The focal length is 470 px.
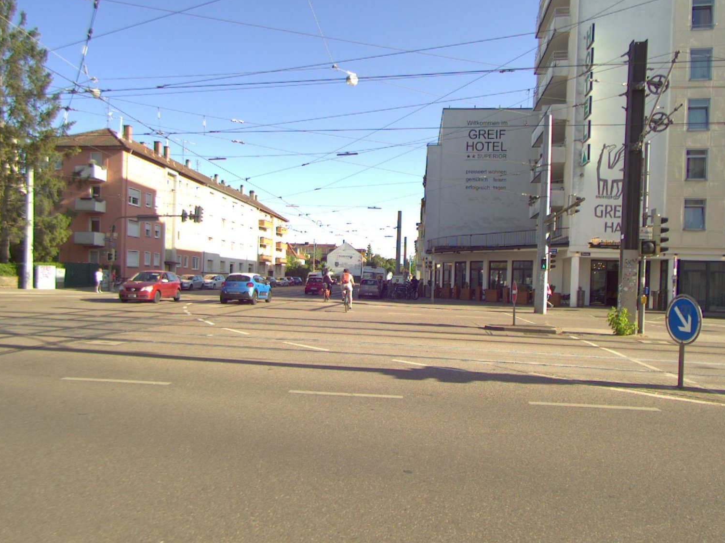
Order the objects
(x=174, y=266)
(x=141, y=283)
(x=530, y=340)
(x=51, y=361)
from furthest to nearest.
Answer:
(x=174, y=266), (x=141, y=283), (x=530, y=340), (x=51, y=361)

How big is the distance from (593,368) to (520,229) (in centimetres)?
3567

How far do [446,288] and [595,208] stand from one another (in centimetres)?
1211

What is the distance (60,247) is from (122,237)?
5.78 metres

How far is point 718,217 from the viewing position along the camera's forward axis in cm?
2796

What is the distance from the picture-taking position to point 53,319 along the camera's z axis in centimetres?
1144

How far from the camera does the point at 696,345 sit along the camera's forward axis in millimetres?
11109

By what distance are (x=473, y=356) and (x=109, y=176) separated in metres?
42.4

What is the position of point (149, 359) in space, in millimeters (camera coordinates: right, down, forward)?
(-3231, 1290, 7126)

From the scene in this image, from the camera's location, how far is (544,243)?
102 ft

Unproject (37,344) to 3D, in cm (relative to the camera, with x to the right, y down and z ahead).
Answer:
(-556, 120, 800)

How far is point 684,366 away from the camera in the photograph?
828 centimetres

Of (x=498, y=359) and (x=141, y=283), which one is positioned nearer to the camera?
(x=498, y=359)

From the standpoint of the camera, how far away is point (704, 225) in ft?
92.2

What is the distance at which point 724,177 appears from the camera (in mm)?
27965

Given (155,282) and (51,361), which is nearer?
(51,361)

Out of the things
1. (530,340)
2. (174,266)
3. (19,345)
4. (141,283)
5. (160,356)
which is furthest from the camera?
(174,266)

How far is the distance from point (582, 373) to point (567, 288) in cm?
2457

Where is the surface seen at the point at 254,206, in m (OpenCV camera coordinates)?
(-17.53, -10.10, 76.57)

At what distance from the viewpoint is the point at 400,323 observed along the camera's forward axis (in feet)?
44.3

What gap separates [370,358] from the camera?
7901 mm

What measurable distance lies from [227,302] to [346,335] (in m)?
10.1

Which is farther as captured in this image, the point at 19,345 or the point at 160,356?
the point at 19,345
